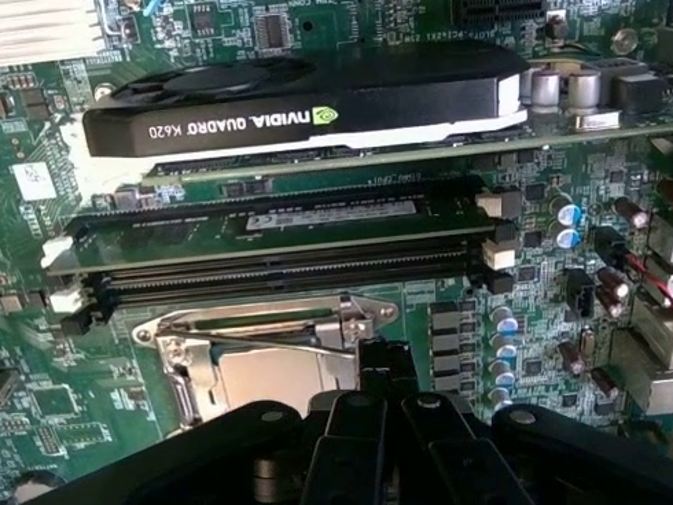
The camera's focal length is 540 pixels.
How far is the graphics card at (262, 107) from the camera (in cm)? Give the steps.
Real size ≈ 8.7 cm
Opposite edges: (84, 123), (518, 85)
Size in pixels = √((518 - 84)² + (123 - 85)²) = 436 px
Distance = focal length × real size / size in pixels = 540 × 8.7 / 436 = 10.8 cm
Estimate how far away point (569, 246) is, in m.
0.190
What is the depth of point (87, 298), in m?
0.185
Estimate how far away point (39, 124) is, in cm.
17.5
